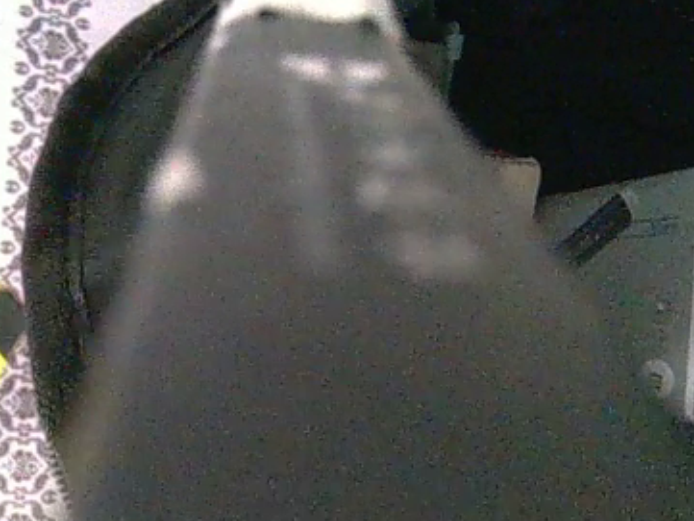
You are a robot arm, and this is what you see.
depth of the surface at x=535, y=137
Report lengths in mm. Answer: The depth of the surface at x=535, y=137 is 340 millimetres.
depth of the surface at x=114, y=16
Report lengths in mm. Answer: The depth of the surface at x=114, y=16 is 791 millimetres.
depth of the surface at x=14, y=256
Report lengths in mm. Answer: The depth of the surface at x=14, y=256 is 704 millimetres.
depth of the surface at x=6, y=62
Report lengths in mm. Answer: The depth of the surface at x=6, y=62 is 728 millimetres.
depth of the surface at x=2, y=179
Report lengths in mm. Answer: The depth of the surface at x=2, y=179 is 710 millimetres.
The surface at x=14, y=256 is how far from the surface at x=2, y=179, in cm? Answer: Straight-line distance, the surface at x=2, y=179 to the surface at x=14, y=256: 7.6 centimetres.
